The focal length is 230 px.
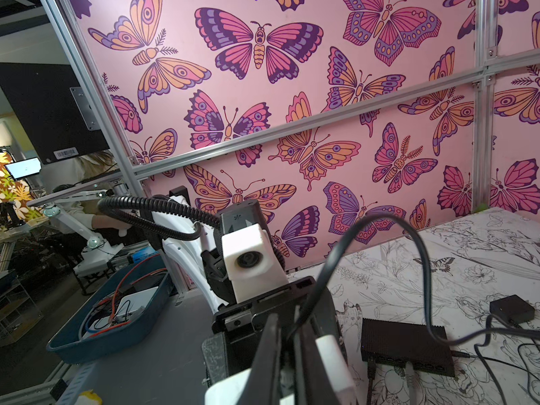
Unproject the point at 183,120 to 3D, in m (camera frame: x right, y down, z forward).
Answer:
(-0.233, -0.208, 0.633)

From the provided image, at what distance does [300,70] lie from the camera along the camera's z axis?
0.601 metres

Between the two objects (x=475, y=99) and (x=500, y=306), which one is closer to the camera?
(x=500, y=306)

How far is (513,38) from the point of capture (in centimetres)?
51.9

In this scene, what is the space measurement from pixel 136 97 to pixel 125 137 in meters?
0.103

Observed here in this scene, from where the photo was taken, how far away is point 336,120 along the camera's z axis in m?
0.621

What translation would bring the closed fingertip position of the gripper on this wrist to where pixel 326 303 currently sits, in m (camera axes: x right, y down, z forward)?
(0.041, 0.028, 0.088)

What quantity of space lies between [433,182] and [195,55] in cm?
78.8

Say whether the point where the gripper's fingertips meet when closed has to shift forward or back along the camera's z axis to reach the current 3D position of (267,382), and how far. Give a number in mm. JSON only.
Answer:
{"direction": "back", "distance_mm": 32}

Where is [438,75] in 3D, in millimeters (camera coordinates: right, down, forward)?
(481, -339, 608)

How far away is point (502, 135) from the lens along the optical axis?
23.85 inches

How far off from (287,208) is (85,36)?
25.49 inches

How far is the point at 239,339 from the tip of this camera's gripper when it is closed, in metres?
0.127

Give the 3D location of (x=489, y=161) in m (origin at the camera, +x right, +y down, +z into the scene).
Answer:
(0.682, -0.121, 0.659)

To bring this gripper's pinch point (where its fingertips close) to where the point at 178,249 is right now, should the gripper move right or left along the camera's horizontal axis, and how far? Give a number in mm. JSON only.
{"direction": "left", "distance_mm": 186}

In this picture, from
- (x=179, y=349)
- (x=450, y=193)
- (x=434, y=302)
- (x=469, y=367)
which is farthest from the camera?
(x=450, y=193)

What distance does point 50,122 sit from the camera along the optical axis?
645mm

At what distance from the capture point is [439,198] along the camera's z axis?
0.723m

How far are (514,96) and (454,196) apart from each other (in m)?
0.301

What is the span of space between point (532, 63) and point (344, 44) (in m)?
0.425

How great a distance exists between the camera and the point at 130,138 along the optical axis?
2.111 ft

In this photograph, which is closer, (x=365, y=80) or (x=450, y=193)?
(x=365, y=80)

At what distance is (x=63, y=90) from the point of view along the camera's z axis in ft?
2.171

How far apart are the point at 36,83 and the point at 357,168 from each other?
2.914ft

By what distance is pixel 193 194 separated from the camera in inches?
27.26

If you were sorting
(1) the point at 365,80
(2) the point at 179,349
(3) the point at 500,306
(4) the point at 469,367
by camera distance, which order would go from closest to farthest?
1. (4) the point at 469,367
2. (3) the point at 500,306
3. (2) the point at 179,349
4. (1) the point at 365,80

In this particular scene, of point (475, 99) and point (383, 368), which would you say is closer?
point (383, 368)
